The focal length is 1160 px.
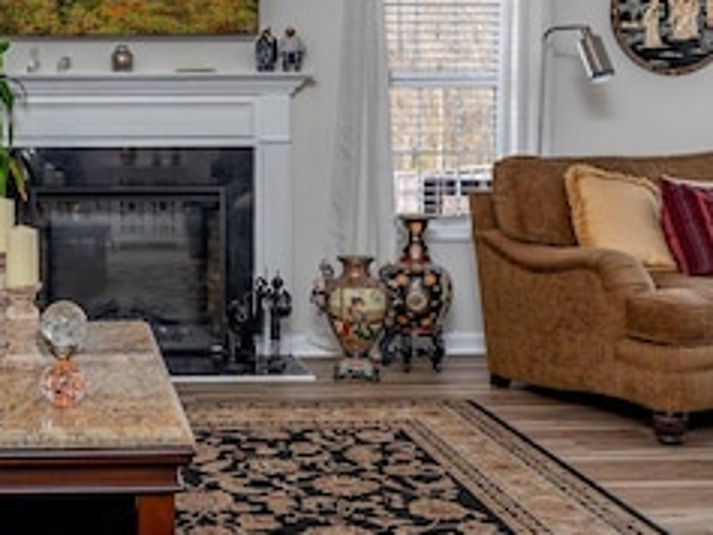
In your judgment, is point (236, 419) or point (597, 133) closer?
point (236, 419)

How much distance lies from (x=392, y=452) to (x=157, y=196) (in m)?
1.96

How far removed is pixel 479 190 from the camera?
17.0 ft

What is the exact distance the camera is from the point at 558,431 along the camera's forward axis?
4.23 m

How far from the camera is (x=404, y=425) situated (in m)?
4.20

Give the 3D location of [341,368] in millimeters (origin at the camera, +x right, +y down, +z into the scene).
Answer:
(-77, 425, 5021)

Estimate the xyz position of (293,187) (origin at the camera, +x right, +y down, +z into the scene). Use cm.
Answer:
(-30, -37, 541)

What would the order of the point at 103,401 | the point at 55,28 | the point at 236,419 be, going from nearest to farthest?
the point at 103,401
the point at 236,419
the point at 55,28

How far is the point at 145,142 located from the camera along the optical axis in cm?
515

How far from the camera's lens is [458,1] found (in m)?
5.55

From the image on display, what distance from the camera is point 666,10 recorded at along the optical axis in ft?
18.7

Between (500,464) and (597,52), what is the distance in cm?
221

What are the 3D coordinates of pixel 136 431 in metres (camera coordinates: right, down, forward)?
(-0.40, 0.30, 2.09)

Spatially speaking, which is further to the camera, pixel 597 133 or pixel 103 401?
pixel 597 133

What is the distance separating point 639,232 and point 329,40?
5.49ft

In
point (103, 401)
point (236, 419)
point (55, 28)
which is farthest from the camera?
point (55, 28)

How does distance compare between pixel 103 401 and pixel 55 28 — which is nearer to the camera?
pixel 103 401

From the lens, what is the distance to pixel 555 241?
478cm

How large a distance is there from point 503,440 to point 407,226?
4.69 feet

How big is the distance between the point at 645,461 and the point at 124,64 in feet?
9.06

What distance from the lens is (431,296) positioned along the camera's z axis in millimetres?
5219

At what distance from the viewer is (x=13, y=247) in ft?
9.14

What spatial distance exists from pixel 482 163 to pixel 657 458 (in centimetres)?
213
